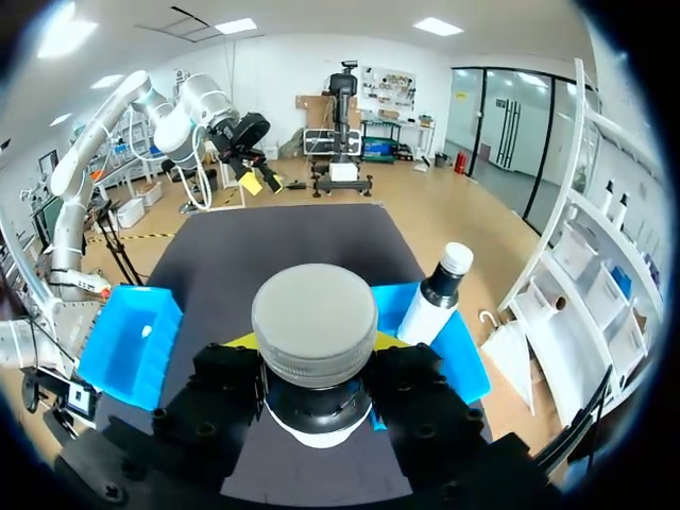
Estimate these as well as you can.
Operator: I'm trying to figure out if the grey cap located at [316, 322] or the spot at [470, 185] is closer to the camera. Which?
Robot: Should be the grey cap located at [316, 322].
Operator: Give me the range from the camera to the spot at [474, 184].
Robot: Estimated at 3.17 meters.
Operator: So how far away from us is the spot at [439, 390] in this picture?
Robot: I'd estimate 0.06 meters.
